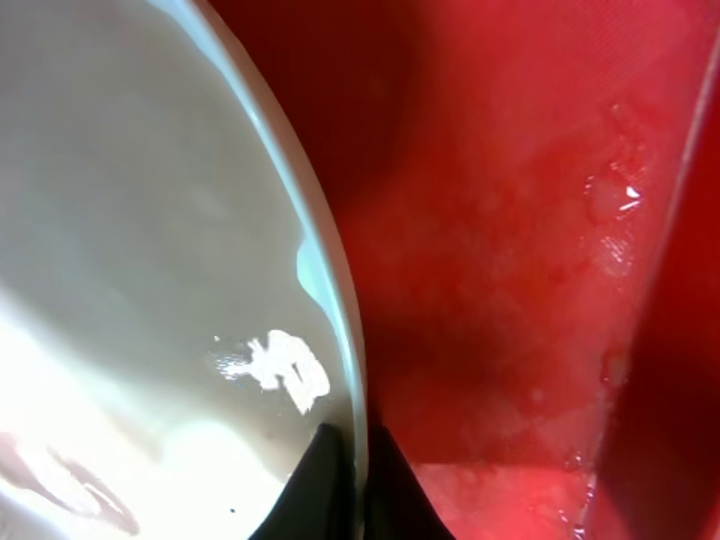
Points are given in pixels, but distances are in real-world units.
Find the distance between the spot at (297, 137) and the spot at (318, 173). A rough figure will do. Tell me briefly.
That's roughly 7 mm.
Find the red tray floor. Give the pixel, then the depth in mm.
(524, 270), 75 mm
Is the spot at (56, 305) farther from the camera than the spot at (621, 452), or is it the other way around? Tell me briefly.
It would be the spot at (56, 305).
